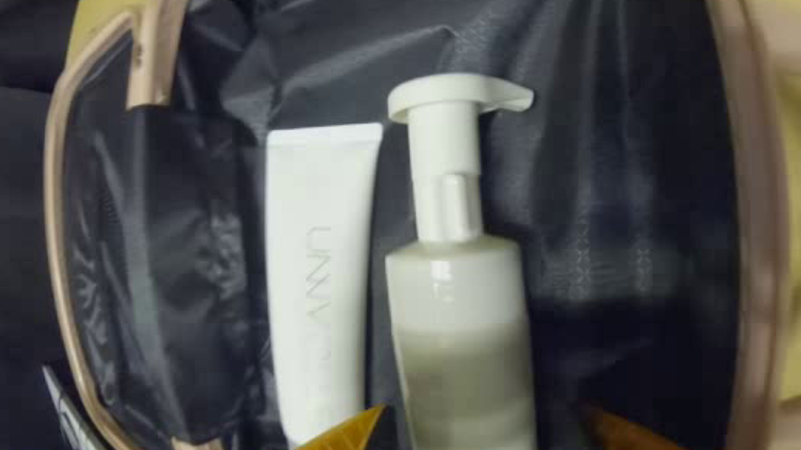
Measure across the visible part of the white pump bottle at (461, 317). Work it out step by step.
Real size: about 3.7 cm
Edge pixels: (392, 319), (527, 316)
Size in pixels = sqrt((527 - 392)^2 + (319 - 316)^2) = 135 px
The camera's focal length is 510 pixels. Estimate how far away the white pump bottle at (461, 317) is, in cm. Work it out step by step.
Depth = focal length * real size / size in pixels = 510 * 3.7 / 135 = 14.0 cm
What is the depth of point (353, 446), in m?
0.114
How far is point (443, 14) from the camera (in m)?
0.175
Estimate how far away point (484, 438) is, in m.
0.131
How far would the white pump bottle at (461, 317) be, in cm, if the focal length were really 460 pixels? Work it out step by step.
Depth = focal length * real size / size in pixels = 460 * 3.7 / 135 = 12.6 cm
